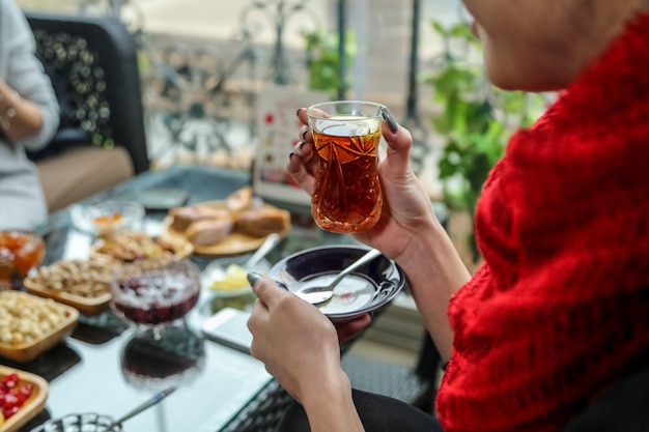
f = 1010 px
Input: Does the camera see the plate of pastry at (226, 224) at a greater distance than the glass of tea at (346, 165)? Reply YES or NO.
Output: YES
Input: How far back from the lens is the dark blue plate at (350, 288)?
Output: 890 millimetres
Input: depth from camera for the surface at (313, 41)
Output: 1660 millimetres
